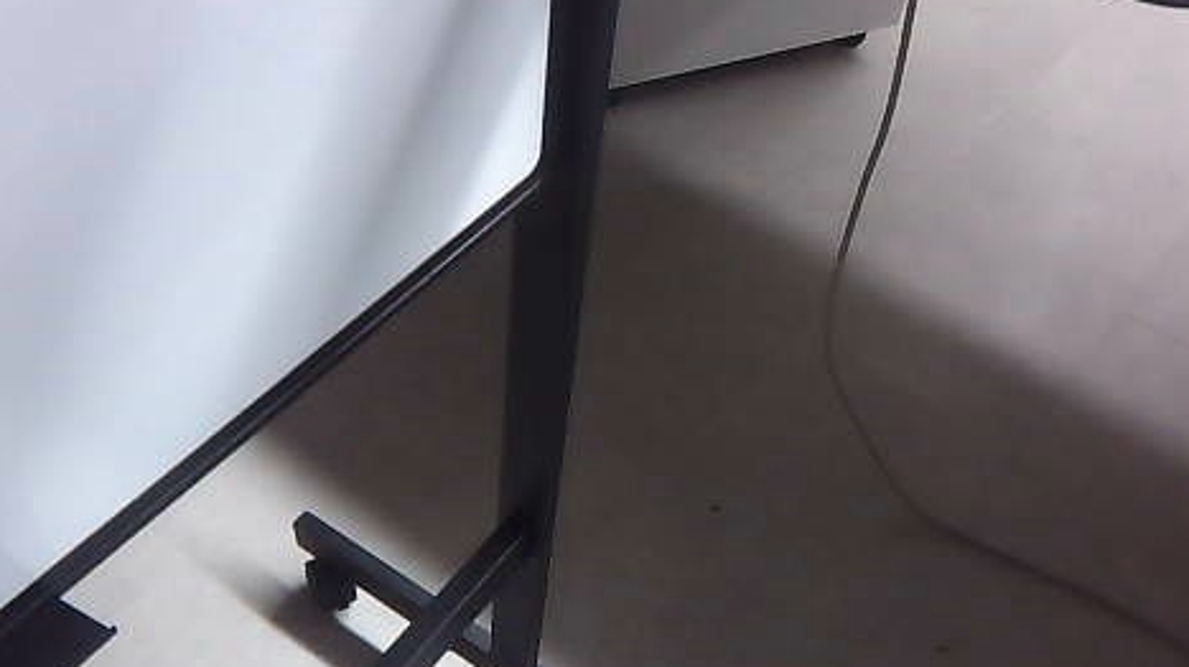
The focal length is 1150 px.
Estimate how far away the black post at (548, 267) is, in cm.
67.6
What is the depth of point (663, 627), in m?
1.217
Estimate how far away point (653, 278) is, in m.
1.539
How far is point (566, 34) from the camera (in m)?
0.528
